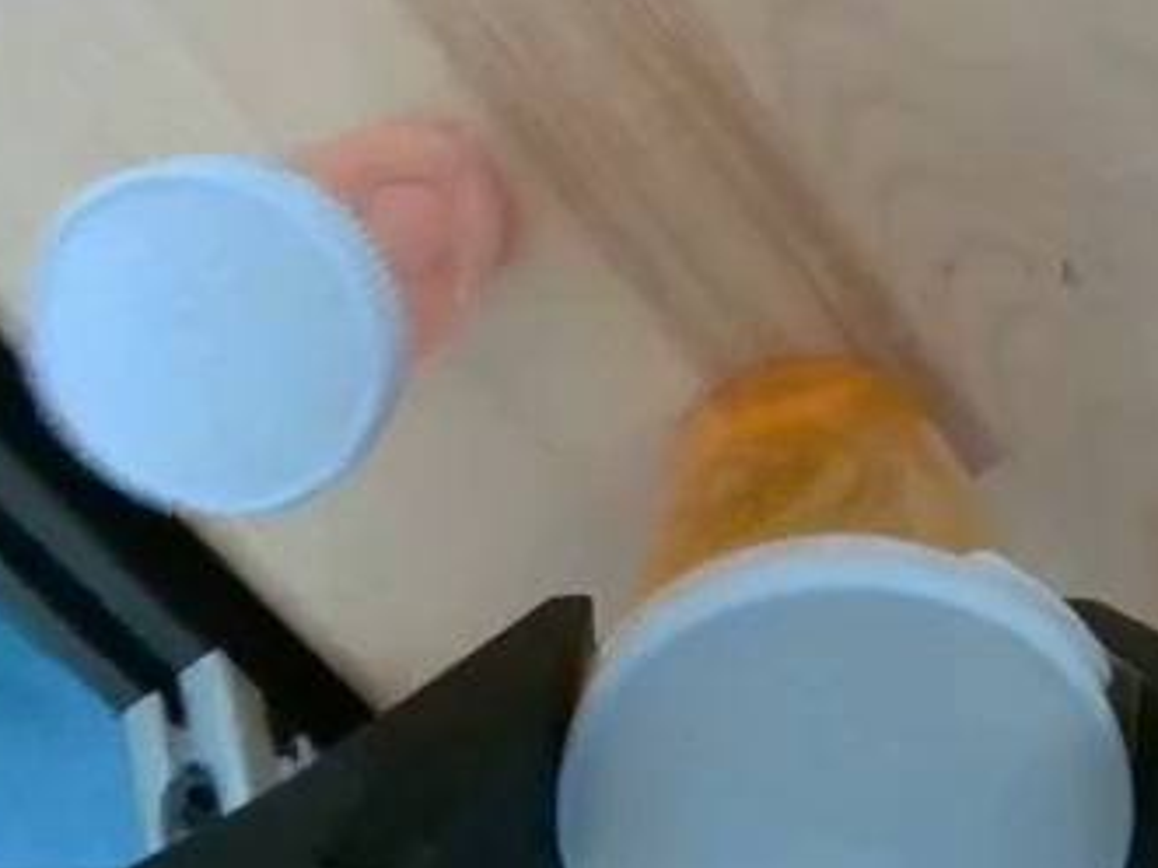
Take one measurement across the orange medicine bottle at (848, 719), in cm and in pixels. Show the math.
Actual span ≈ 4.1 cm
Edges: (614, 631), (1132, 826)
Span in pixels = √((1132 − 614)² + (826 − 631)²) = 553 px
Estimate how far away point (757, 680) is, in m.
0.08
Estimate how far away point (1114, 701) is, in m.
0.09
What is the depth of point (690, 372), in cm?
14.4
